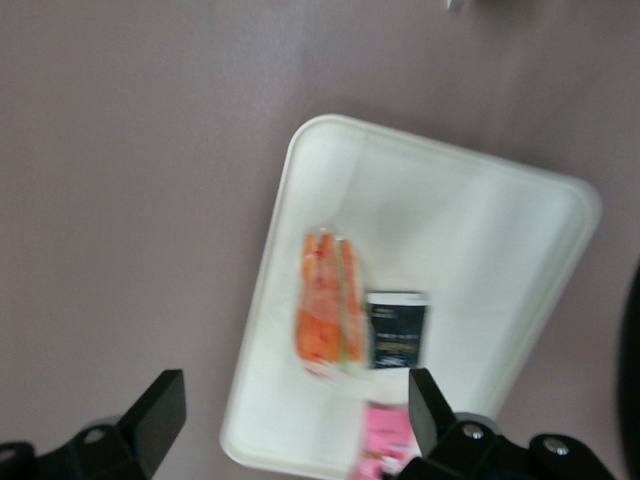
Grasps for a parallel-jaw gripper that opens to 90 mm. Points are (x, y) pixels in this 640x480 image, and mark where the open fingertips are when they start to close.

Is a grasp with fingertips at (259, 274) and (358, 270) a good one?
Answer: No

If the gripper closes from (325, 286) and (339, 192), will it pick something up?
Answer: No

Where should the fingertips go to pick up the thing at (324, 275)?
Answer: [[271, 331], [386, 329]]

